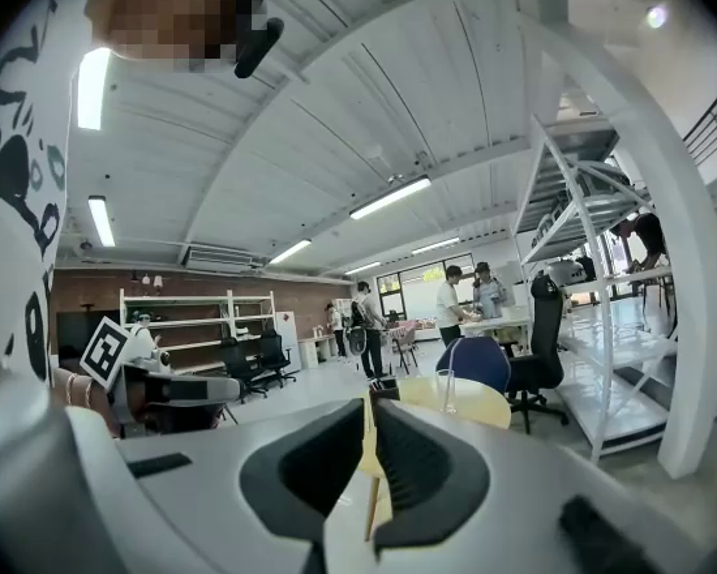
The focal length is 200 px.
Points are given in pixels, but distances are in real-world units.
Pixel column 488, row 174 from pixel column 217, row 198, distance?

4.005 metres

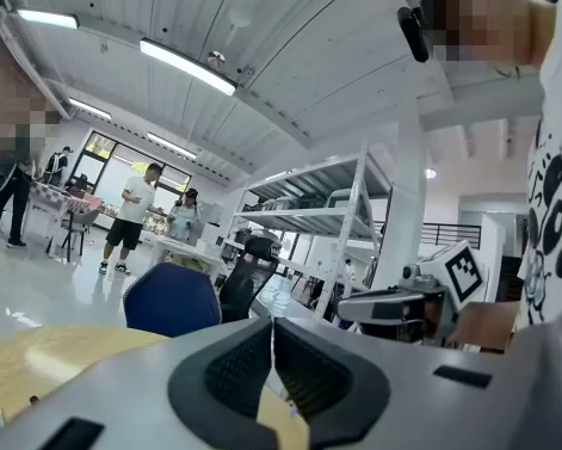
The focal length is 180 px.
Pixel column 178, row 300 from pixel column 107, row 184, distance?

5.245 metres

